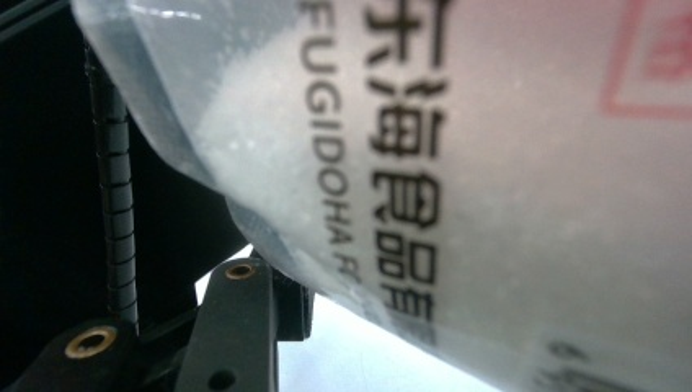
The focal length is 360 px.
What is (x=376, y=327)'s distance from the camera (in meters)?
0.254

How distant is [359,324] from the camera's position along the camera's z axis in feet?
0.859
